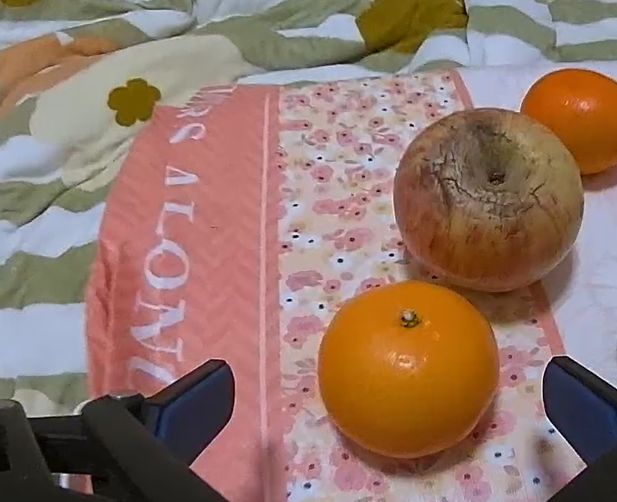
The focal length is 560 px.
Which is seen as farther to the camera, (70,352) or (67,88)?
(67,88)

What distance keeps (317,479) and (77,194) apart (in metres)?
0.519

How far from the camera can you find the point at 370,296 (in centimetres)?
17.4

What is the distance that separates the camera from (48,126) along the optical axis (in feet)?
2.049

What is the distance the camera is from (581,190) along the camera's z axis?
18.6 centimetres

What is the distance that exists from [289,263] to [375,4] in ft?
1.963

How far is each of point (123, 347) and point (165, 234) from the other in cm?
6.3

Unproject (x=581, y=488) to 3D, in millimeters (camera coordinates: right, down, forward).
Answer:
(37, 34, 67)

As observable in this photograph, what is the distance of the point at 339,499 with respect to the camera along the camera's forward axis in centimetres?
17.5

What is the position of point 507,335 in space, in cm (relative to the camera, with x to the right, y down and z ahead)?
(7.5, 3.3, 20.4)

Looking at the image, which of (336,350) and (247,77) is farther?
(247,77)

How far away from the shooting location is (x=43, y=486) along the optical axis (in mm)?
69

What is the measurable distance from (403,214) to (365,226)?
54 millimetres

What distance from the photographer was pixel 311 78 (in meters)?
0.653

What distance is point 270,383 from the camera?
20.8 centimetres

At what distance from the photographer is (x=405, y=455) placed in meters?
0.165

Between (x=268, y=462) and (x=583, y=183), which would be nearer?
(x=268, y=462)

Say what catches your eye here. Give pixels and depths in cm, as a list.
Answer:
- big orange [408, 367]: 15.8 cm
